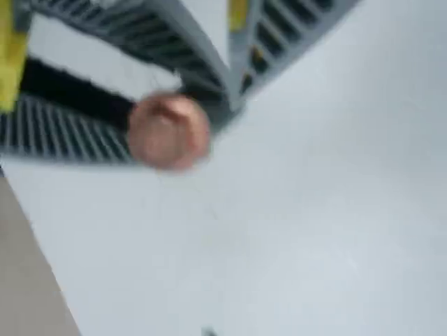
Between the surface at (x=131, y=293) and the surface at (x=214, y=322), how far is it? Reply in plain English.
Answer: Measured point to point, the surface at (x=214, y=322) and the surface at (x=131, y=293) are 73 mm apart.
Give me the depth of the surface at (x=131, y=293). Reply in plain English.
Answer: The surface at (x=131, y=293) appears at a camera distance of 256 mm.
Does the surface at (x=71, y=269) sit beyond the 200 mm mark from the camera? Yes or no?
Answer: Yes
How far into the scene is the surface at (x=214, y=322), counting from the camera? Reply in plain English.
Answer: From the lens, the surface at (x=214, y=322) is about 267 mm away.
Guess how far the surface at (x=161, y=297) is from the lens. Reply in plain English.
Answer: The surface at (x=161, y=297) lies at roughly 263 mm from the camera.
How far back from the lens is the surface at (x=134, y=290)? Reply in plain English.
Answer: The surface at (x=134, y=290) is at a depth of 258 mm.
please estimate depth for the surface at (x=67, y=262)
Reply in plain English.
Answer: The camera depth at the surface at (x=67, y=262) is 251 mm.
